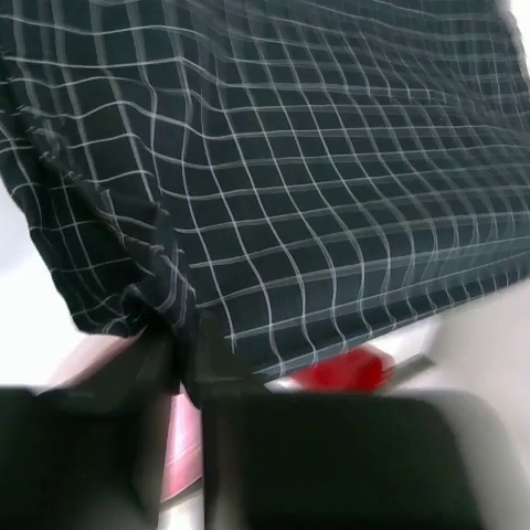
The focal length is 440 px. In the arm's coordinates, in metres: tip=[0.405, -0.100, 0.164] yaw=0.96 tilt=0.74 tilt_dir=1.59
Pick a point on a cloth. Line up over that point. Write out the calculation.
Cloth: at (324, 173)
Where the gripper would land: (46, 205)
Error right in the picture ≈ 0.107 m
Error up in the picture ≈ 0.027 m
Picture right, in the arm's axes = (cos(yaw), sin(yaw)) = (cos(0.96), sin(0.96)) = (0.574, 0.819)
Picture up, in the arm's axes = (-sin(yaw), cos(yaw)) = (-0.819, 0.574)
Move = error right × picture right + error up × picture up = 0.107 × (0.574, 0.819) + 0.027 × (-0.819, 0.574) = (0.039, 0.103) m
Goal = tip + move = (0.405, -0.100) + (0.039, 0.103) = (0.444, 0.003) m
Length of the move = √(0.039² + 0.103²) = 0.110 m
Lined up before the move (within 0.02 m)? 0.110 ≥ 0.02, so no
